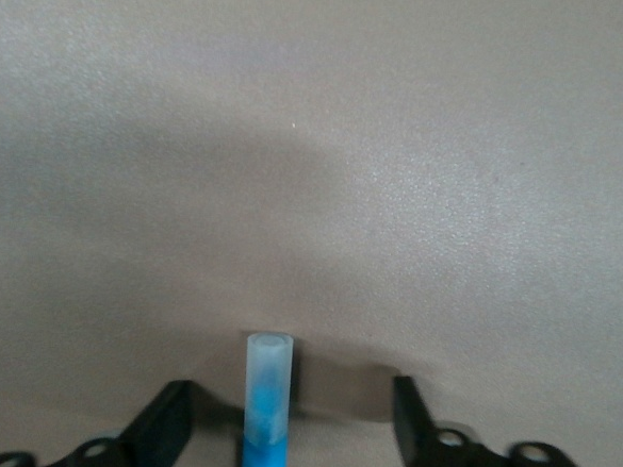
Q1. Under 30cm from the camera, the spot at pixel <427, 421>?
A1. Yes.

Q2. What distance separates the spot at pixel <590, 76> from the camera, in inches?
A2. About 5.4in.

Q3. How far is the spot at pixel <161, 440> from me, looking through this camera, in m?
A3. About 0.124m.

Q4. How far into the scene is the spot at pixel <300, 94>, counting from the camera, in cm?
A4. About 13.1cm.

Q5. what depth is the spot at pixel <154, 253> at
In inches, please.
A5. About 5.3in.

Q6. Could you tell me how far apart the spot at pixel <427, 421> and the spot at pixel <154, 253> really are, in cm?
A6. About 9.9cm.

